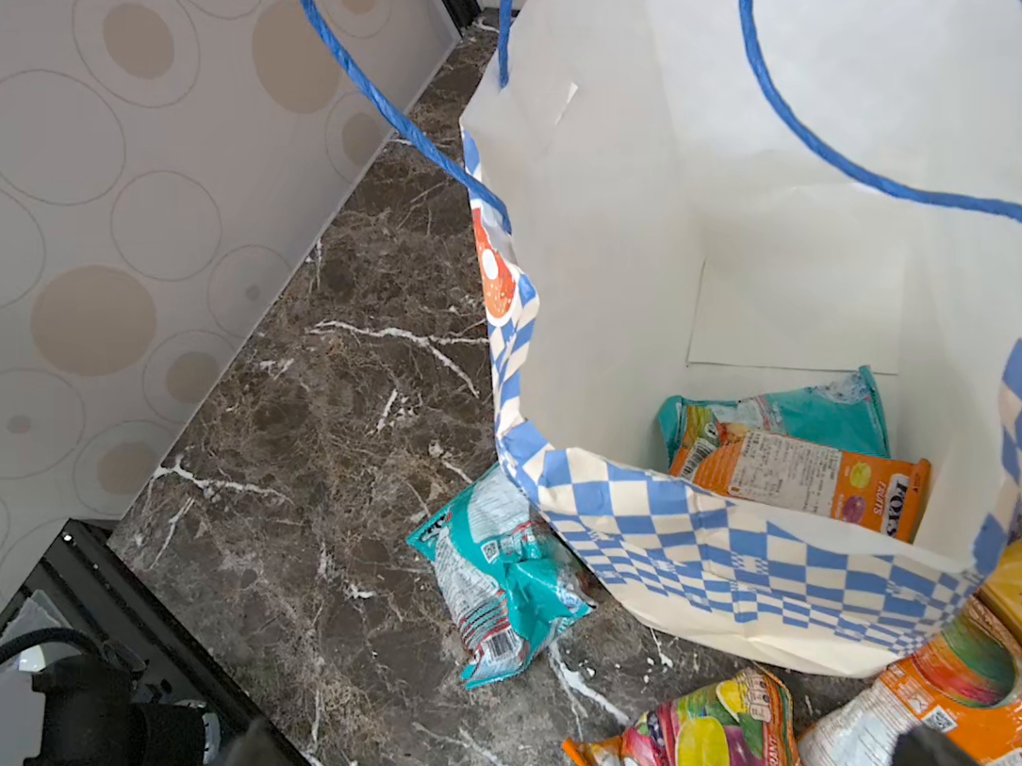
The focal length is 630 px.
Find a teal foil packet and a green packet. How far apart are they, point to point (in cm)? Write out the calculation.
Teal foil packet: at (510, 573), depth ≈ 42.0 cm
Green packet: at (831, 413), depth ≈ 42.6 cm
Difference across the image ≈ 23.6 cm
Depth difference = 42.6 - 42.0 = 0.6 cm
Distance = √(difference across the image² + depth difference²) = √(23.6² + 0.6²) = 23.6 cm
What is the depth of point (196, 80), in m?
0.625
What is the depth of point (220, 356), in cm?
73.3
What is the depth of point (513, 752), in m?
0.425
